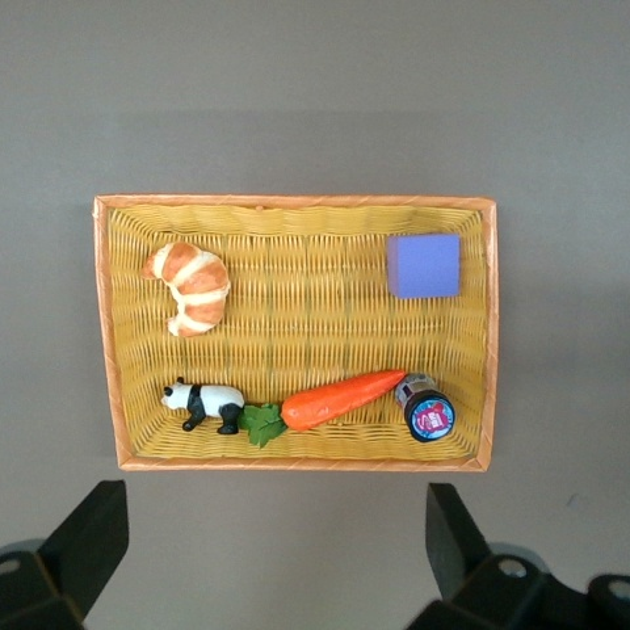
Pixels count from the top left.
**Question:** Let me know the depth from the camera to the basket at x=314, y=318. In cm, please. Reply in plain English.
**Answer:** In this image, the depth of the basket at x=314, y=318 is roughly 56.8 centimetres.

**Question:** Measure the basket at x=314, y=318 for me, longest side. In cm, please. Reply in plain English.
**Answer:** At full length, the basket at x=314, y=318 measures close to 39.2 centimetres.

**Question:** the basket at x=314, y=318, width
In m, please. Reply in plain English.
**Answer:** In reality, the basket at x=314, y=318 is 0.274 metres wide.

